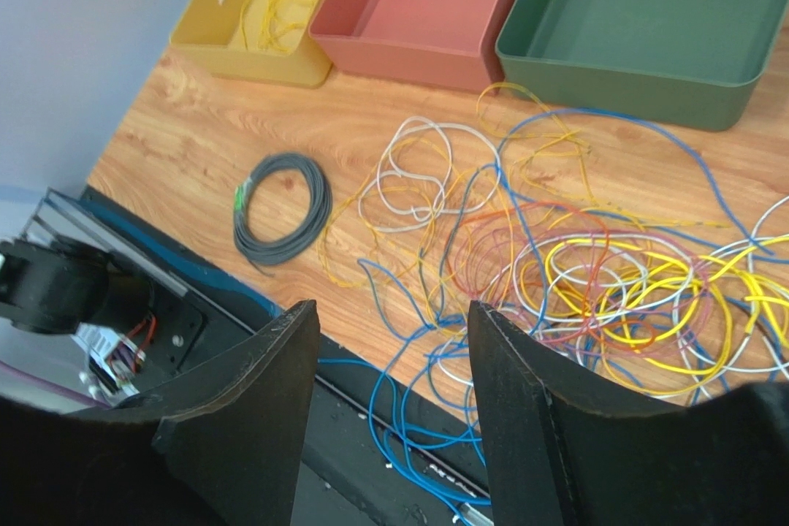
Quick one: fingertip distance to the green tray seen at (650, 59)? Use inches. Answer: 14.3 in
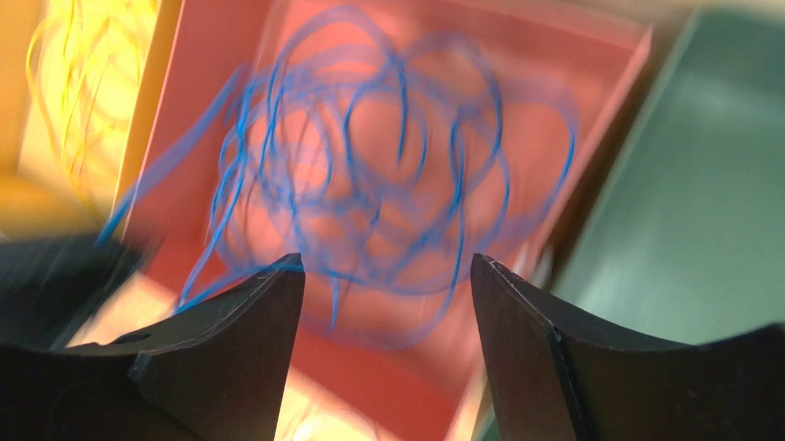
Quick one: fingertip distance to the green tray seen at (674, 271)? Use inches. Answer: 5.3 in
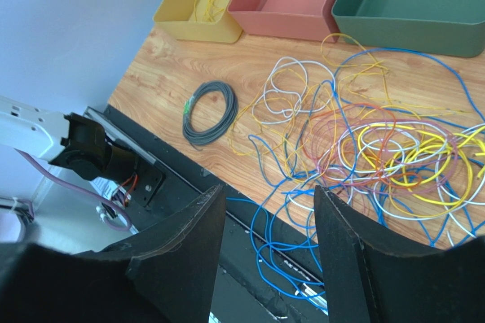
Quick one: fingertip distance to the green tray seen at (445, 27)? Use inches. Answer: 11.7 in
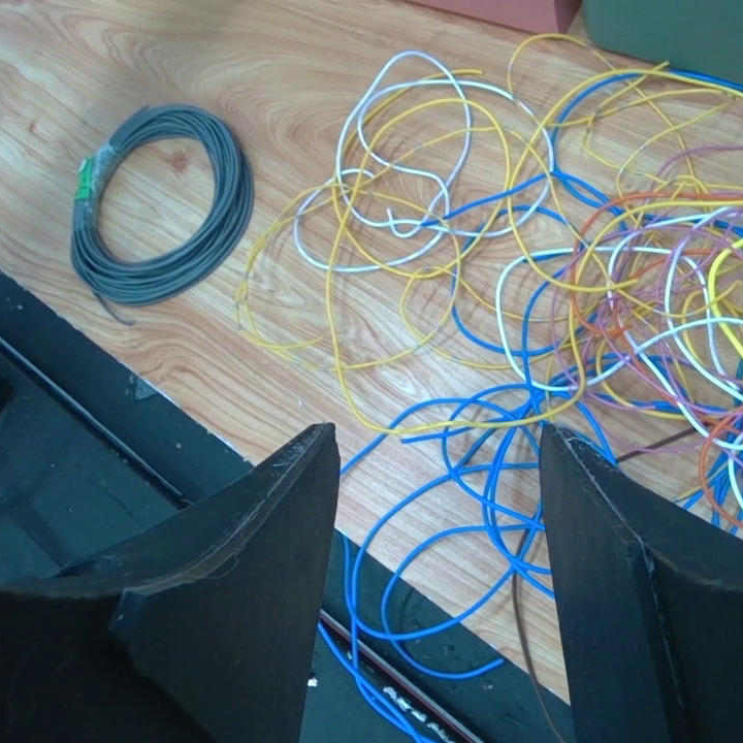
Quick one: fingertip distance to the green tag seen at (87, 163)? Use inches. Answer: 14.1 in
